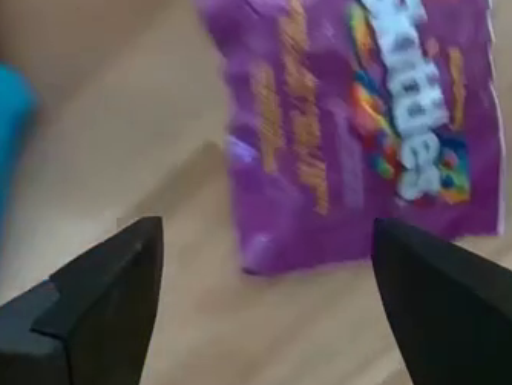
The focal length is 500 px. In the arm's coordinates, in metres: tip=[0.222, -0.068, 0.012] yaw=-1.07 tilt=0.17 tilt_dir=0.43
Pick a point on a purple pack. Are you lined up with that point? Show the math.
Purple pack: at (365, 174)
Going straight down, the gripper lands at: (265, 203)
Gap right in the picture ≈ 0.028 m
Gap up in the picture ≈ 0.009 m
Picture right, in the arm's axes = (cos(yaw), sin(yaw)) = (cos(-1.07), sin(-1.07)) = (0.480, -0.877)
Picture up, in the arm's axes = (-sin(yaw), cos(yaw)) = (0.877, 0.480)
Move = gap right × picture right + gap up × picture up = 0.028 × (0.480, -0.877) + 0.009 × (0.877, 0.480) = (0.021, -0.020) m
New position = tip + move = (0.222, -0.068) + (0.021, -0.020) = (0.243, -0.088) m
Length of the move = √(0.021² + (-0.020)²) = 0.029 m
Lined up (within 0.02 m)? 0.029 ≥ 0.02, so no
